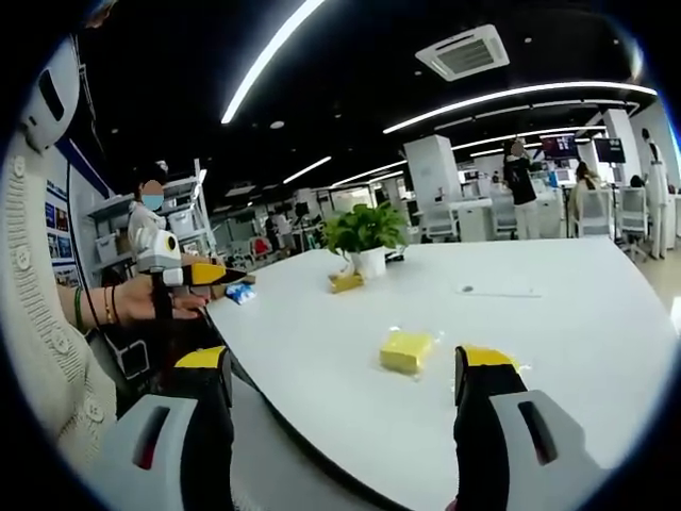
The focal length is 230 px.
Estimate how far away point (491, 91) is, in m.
2.473
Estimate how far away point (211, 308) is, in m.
1.058
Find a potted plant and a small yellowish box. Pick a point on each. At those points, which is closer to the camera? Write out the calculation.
Potted plant: pixel (360, 233), depth: about 85.8 cm
Small yellowish box: pixel (402, 351), depth: about 38.6 cm
Comparison: 38.6 < 85.8
Answer: small yellowish box
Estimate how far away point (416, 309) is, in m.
0.612
